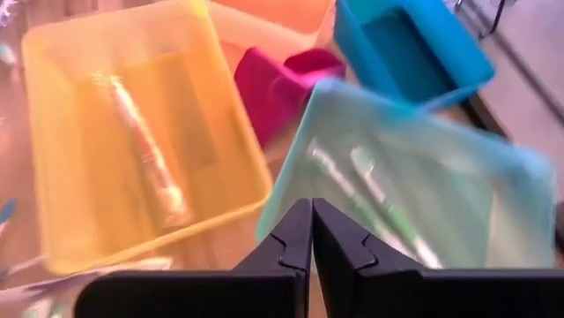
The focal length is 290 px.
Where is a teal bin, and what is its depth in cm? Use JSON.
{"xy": [418, 61], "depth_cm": 40.4}
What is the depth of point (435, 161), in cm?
34.9
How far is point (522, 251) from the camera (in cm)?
30.9
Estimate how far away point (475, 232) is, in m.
0.32
